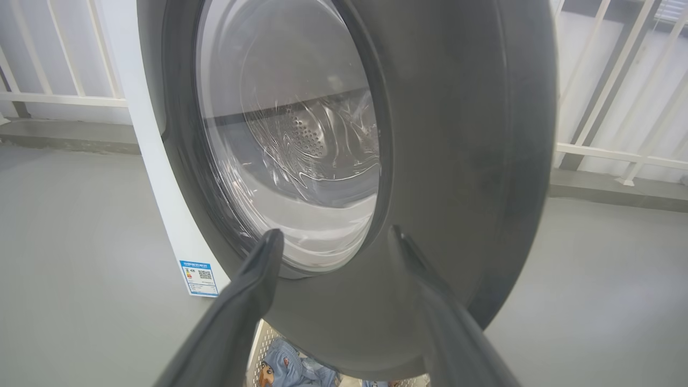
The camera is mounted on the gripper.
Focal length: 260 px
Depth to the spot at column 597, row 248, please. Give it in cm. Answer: Along the camera's viewing axis, the spot at column 597, row 248 is 88.2 centimetres out.
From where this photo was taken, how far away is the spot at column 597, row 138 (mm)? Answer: Relative to the camera, the spot at column 597, row 138 sits at a depth of 1156 millimetres.
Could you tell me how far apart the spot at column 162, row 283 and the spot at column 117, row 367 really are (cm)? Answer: The real-world distance between the spot at column 162, row 283 and the spot at column 117, row 367 is approximately 19.2 centimetres.
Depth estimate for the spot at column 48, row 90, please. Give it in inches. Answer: The estimated depth of the spot at column 48, row 90 from the camera is 41.6 inches.
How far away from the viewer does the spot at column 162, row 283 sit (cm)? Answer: The distance between the lens and the spot at column 162, row 283 is 62.0 centimetres.
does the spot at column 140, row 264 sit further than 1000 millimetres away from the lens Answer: No
